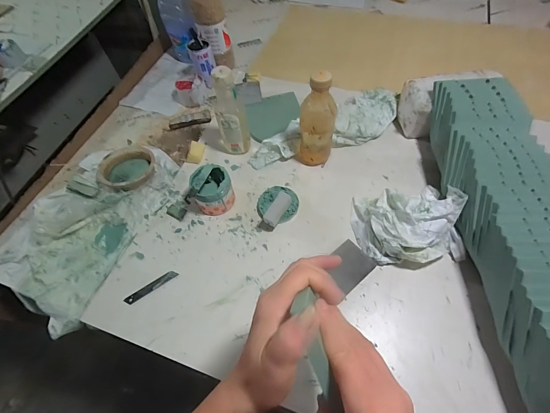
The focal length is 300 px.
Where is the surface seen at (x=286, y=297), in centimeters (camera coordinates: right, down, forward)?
(0.9, 7.6, 24.5)

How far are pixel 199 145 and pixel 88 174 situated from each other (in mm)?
272

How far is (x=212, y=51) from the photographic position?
85.3 centimetres

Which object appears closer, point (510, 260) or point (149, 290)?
point (510, 260)

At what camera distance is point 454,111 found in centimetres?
56.3

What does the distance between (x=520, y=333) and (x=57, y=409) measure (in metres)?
1.654

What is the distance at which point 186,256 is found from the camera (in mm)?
587

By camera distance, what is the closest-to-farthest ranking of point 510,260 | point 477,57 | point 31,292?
point 510,260
point 31,292
point 477,57

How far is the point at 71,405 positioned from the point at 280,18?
5.856 feet

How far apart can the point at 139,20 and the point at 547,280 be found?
1832 mm

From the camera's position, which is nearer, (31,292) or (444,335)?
(444,335)

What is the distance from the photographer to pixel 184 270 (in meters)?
0.569

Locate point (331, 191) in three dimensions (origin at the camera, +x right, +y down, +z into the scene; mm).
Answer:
(123, -33, 643)

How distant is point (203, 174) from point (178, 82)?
0.399 metres

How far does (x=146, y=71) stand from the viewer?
3.121ft

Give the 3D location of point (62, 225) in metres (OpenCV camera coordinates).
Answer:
(-0.445, 0.040, 0.621)

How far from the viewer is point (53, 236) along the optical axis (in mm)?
621

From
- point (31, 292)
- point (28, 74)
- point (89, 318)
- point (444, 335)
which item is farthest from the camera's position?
point (28, 74)

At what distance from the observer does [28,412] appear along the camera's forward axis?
1258 mm

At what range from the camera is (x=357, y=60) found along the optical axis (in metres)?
0.879

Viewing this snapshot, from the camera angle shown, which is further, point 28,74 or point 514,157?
point 28,74

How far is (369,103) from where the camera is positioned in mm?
752

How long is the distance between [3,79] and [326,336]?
128.5 centimetres
